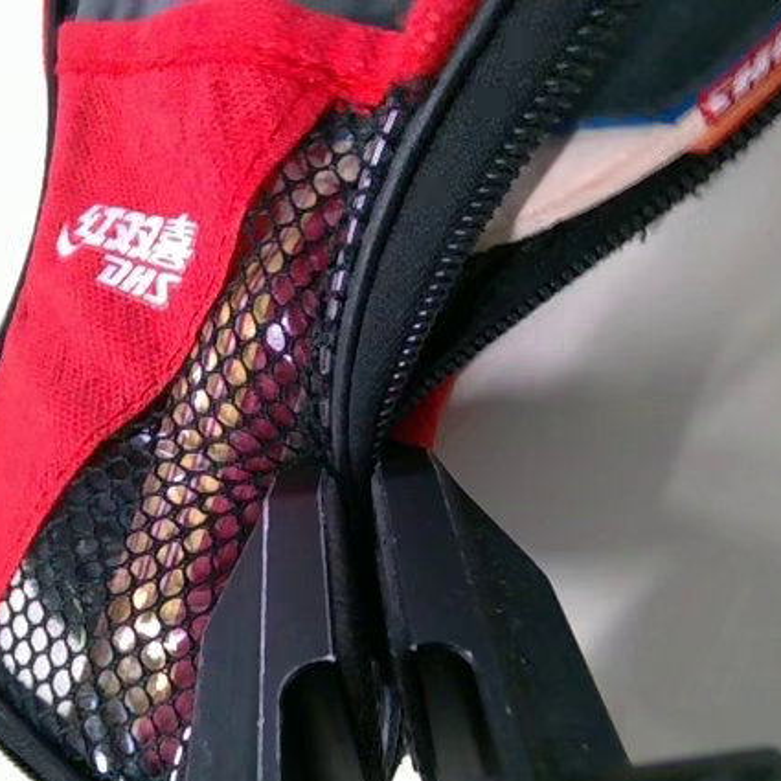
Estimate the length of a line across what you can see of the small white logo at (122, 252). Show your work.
Physical size ≈ 1.3 cm
Opposite edges: (108, 285), (140, 211)
Size in pixels = √((140 − 108)² + (285 − 211)²) = 81 px
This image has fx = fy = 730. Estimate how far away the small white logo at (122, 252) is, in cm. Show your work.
Depth = focal length × physical size ÷ size in pixels = 730 × 1.3 ÷ 81 = 11.7 cm
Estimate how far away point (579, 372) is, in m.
0.093
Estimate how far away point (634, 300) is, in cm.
9.1
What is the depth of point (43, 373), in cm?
13.3
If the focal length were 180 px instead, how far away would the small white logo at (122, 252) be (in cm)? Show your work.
Depth = focal length × physical size ÷ size in pixels = 180 × 1.3 ÷ 81 = 2.9 cm
